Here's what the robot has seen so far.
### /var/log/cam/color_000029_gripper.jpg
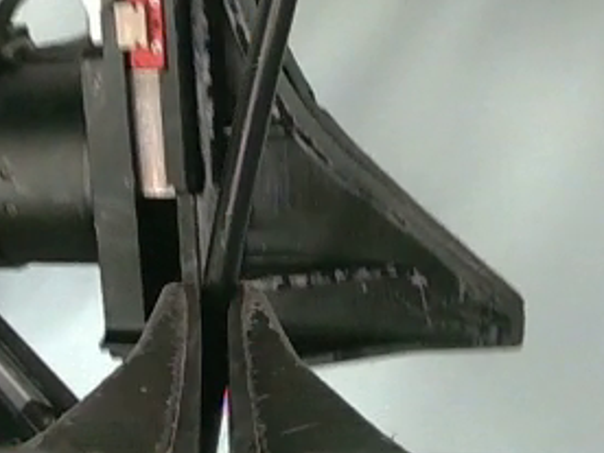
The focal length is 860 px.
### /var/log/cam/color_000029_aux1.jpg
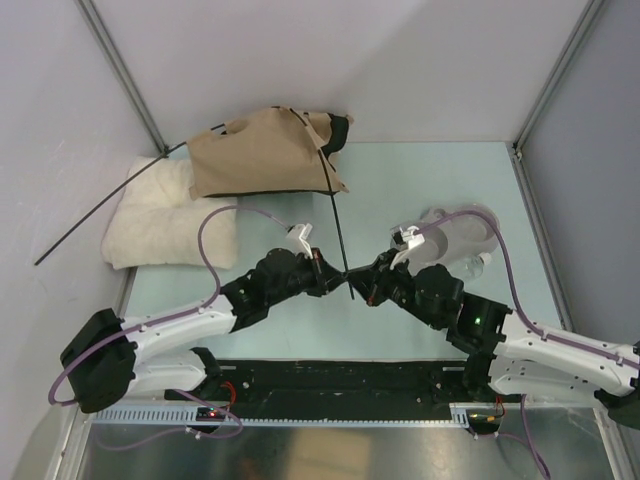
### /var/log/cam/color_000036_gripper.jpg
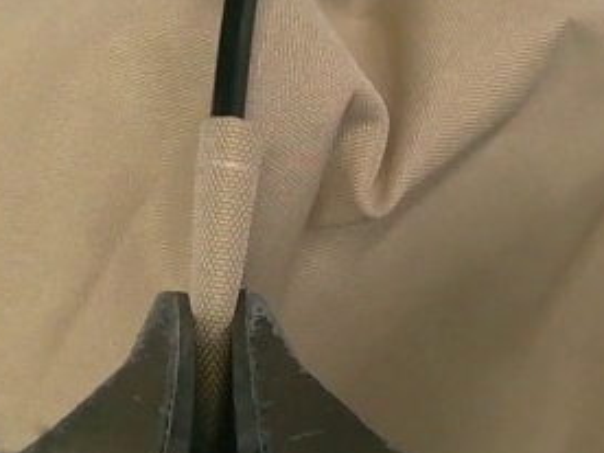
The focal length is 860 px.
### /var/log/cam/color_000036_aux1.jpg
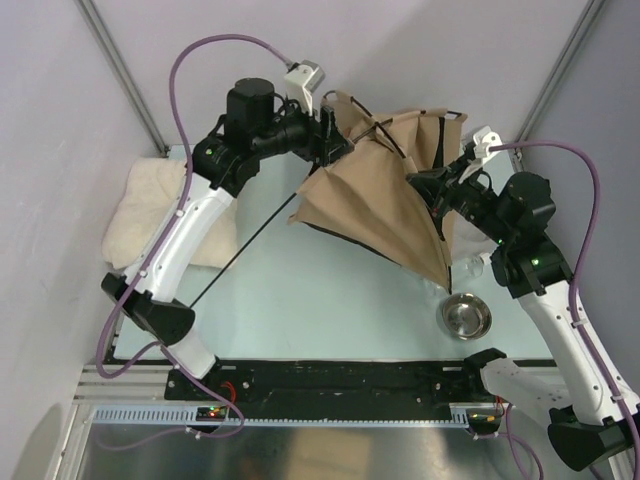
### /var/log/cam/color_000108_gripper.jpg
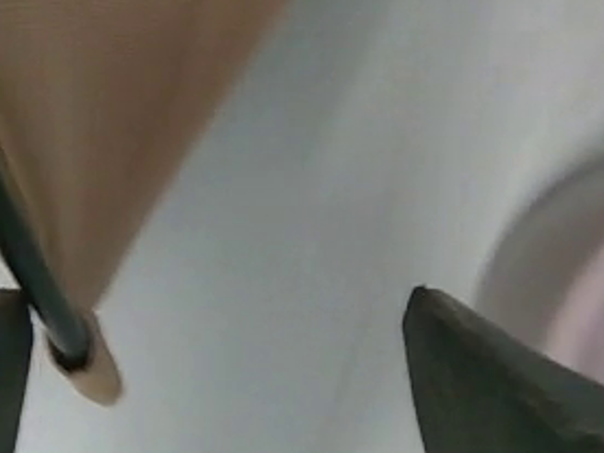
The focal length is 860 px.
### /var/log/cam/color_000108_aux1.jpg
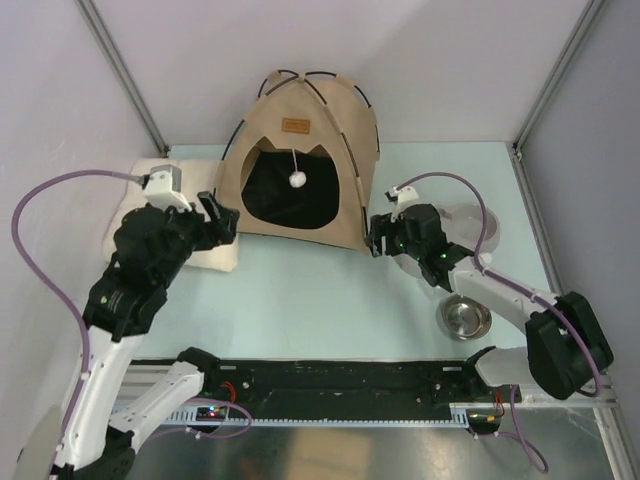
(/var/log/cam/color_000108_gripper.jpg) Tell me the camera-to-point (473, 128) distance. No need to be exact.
0.28 m
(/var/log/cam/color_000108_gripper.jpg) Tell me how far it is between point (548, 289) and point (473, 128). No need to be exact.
0.07 m
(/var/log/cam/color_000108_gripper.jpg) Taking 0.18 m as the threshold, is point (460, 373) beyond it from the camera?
No
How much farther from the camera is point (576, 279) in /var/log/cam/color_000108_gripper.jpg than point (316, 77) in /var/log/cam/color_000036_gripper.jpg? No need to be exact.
0.06 m
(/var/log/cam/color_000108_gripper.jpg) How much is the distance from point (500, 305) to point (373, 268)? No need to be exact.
0.04 m
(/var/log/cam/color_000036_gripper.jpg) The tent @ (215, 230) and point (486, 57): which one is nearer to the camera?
The tent @ (215, 230)
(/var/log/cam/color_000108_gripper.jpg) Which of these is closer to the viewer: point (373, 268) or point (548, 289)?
Point (548, 289)
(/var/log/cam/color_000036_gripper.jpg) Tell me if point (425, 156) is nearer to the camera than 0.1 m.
No
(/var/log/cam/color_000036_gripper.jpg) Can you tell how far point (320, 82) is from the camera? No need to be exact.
0.17 m
